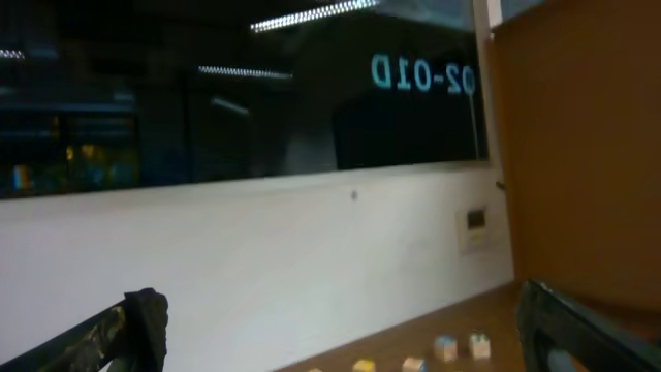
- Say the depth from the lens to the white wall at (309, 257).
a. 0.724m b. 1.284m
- a
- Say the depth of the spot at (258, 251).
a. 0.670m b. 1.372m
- a
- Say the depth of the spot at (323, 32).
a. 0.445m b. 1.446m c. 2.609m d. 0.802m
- d
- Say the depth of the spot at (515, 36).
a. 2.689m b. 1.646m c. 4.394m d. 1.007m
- d
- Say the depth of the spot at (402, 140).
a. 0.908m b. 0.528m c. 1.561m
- a
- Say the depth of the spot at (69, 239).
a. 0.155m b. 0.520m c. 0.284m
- b
